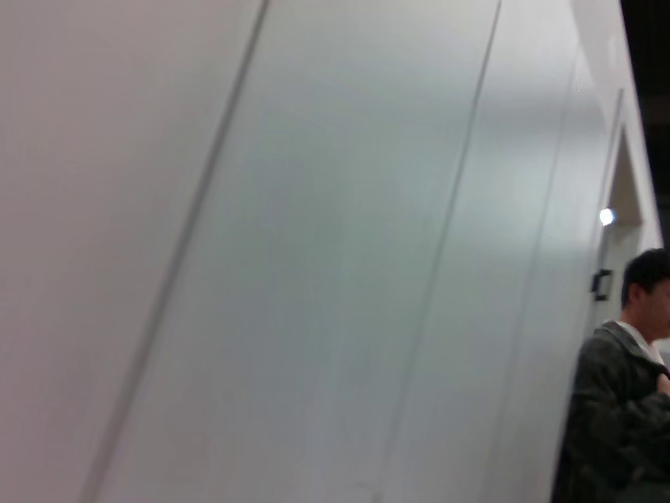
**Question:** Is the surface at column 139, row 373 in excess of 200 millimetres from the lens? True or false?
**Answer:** True

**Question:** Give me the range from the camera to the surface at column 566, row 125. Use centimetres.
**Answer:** Approx. 94.1 centimetres

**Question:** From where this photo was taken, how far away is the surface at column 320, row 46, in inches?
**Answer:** Approx. 17.3 inches

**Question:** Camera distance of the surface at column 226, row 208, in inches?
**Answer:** Approx. 15.1 inches

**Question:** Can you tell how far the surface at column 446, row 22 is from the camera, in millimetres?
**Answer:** Approx. 589 millimetres

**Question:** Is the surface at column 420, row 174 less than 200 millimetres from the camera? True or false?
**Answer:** False

